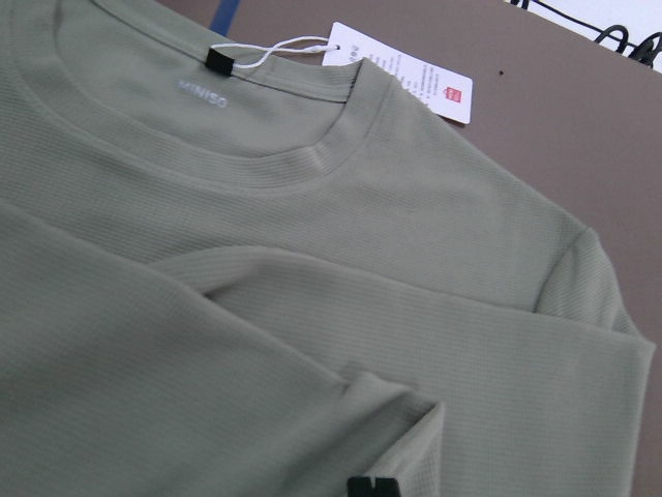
> Can you see whether point (299, 195) or point (50, 296) is farther from the camera?
a: point (50, 296) b: point (299, 195)
b
> Is the camera more than 100 millimeters away from point (122, 39)?
a: No b: Yes
b
> Out of point (323, 349) and point (511, 303), which one is the farther away?
a: point (511, 303) b: point (323, 349)
a
> From the viewpoint of this shot, is point (457, 18) under 700 millimeters away?
a: No b: Yes
b
